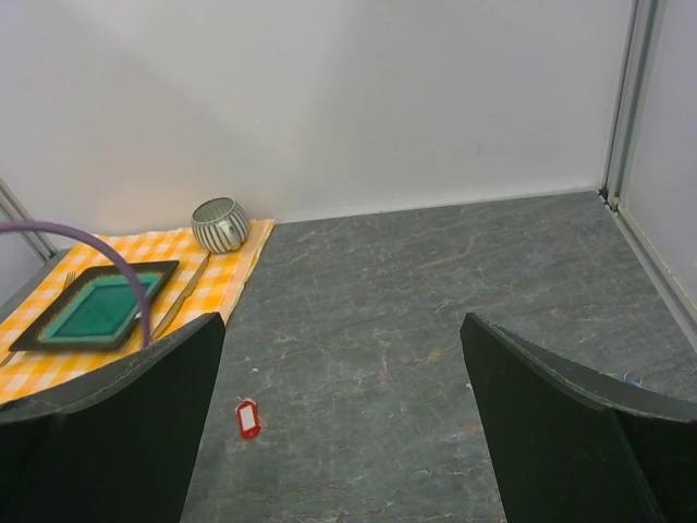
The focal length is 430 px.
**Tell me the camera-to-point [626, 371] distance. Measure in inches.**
17.3

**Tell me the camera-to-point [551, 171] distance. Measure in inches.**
28.5

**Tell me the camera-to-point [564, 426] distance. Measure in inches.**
3.2

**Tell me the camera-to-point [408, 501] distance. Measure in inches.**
15.2

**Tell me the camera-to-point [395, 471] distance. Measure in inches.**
16.1

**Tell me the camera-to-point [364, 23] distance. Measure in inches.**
24.5

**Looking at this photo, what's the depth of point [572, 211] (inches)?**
26.2

